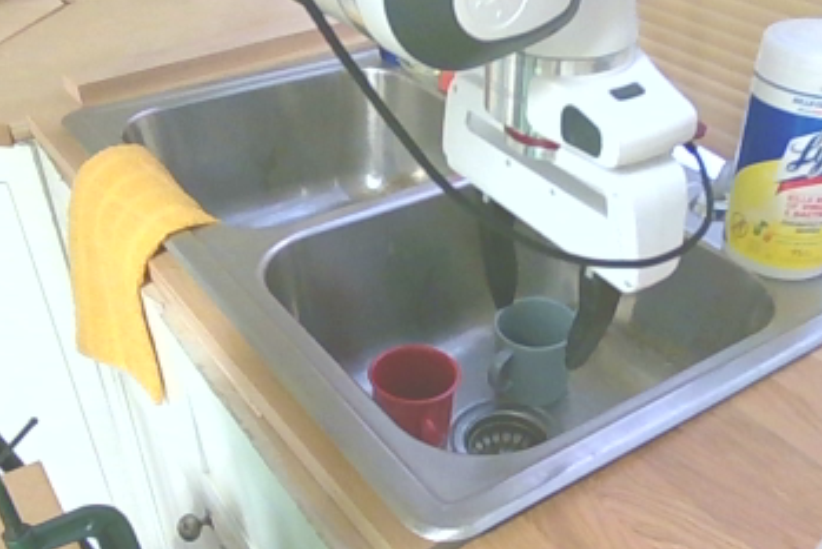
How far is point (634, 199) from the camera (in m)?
0.50
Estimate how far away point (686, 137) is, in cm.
50.4
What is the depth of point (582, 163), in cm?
51.3
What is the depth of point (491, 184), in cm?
61.7
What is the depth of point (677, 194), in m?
0.51
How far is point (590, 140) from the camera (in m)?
0.49
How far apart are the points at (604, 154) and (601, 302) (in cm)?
12.5
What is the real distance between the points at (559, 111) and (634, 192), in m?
0.06
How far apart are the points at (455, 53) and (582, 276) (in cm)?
19.1
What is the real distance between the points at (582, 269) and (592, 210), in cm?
5.0
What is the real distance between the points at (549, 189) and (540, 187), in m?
0.009
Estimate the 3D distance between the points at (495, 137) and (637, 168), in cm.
12.8
